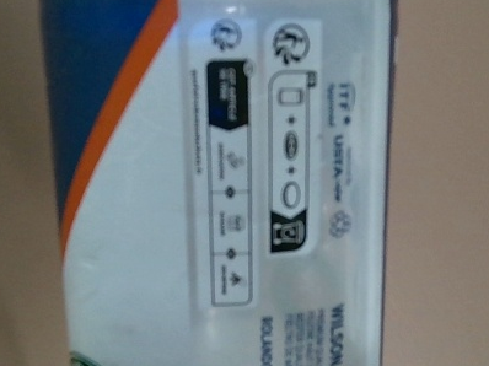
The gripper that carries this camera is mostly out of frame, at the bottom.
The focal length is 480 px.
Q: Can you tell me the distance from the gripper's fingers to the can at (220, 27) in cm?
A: 12.1 cm
